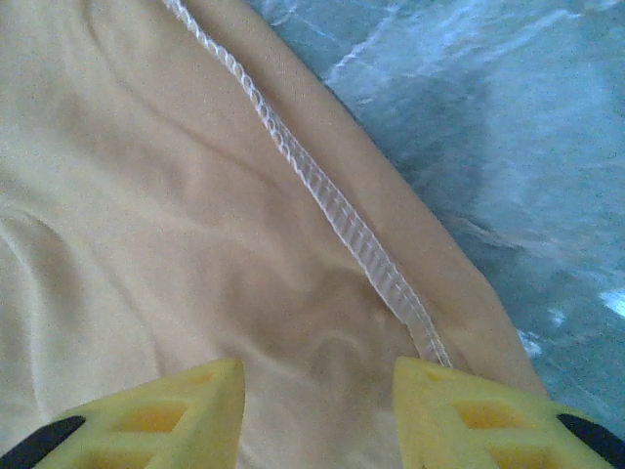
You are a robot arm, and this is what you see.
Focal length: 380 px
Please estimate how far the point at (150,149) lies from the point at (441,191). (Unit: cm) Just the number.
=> 7.3
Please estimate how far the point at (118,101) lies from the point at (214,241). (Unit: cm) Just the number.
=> 4.4
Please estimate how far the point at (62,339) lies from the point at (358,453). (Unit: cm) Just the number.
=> 10.0
